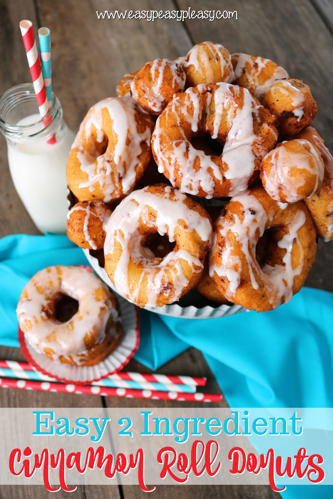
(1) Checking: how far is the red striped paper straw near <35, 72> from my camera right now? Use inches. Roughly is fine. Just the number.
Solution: 14
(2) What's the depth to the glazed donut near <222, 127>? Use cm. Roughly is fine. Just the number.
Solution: 31
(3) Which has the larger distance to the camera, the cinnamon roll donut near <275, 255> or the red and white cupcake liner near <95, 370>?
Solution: red and white cupcake liner
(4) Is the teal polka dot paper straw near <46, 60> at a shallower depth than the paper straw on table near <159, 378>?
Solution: Yes
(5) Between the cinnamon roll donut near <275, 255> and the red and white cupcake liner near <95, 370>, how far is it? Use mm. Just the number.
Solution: 169
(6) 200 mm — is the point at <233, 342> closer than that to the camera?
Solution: No
